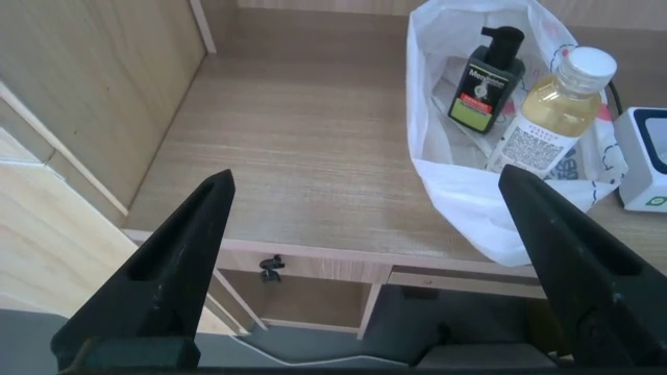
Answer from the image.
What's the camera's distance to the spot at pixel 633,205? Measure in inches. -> 15.9 in
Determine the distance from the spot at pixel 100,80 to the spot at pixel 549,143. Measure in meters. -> 0.450 m
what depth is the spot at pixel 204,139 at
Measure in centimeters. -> 46.7 cm
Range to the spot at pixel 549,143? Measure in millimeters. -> 324 mm
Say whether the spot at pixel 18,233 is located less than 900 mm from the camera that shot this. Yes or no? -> yes
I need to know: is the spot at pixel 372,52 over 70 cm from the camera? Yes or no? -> no
